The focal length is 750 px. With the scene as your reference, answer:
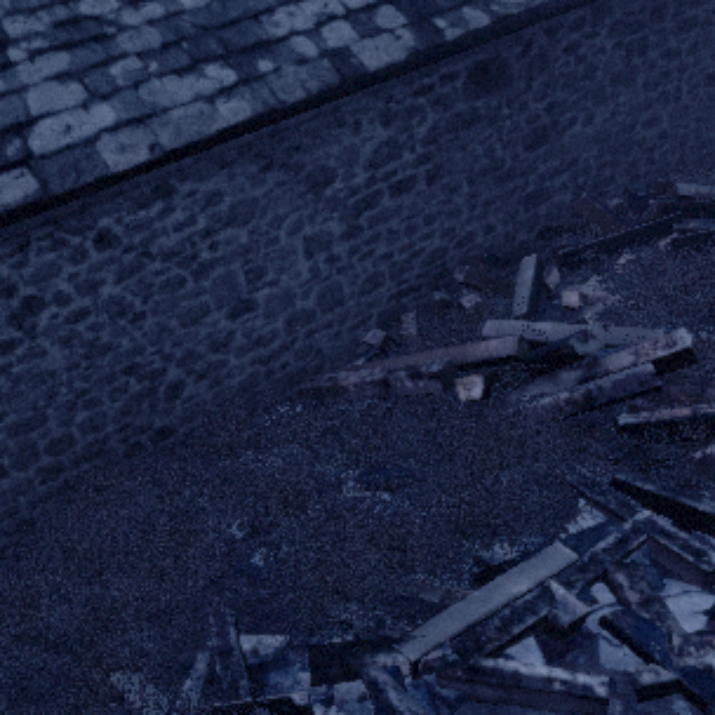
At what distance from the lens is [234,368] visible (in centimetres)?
746

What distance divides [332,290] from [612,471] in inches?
131

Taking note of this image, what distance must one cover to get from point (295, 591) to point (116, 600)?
131cm

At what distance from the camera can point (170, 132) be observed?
20.8ft

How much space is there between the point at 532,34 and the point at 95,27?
460 cm

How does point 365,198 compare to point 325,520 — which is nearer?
point 325,520

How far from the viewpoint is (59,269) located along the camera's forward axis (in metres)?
6.06

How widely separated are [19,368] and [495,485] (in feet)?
12.9

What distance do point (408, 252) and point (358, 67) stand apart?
1.97 m

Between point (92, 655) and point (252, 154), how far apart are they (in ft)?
14.9

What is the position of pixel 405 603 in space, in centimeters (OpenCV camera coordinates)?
(31, 168, 504)

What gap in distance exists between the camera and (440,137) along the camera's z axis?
8.50m

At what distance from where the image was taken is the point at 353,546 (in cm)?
534

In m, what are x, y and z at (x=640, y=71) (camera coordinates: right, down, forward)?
(3.11, -3.15, 10.32)

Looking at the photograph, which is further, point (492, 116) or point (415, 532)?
point (492, 116)

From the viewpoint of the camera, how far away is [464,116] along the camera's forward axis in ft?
28.3

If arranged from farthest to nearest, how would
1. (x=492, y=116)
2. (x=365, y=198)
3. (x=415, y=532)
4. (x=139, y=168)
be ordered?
1. (x=492, y=116)
2. (x=365, y=198)
3. (x=139, y=168)
4. (x=415, y=532)

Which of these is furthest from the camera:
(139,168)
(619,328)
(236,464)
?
(619,328)

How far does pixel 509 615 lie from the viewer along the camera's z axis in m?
4.83

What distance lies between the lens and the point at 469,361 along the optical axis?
7.24 m

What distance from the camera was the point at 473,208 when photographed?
9.10 m

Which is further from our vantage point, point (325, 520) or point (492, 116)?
point (492, 116)

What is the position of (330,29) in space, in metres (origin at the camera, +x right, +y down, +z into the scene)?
(-0.34, -2.88, 7.55)
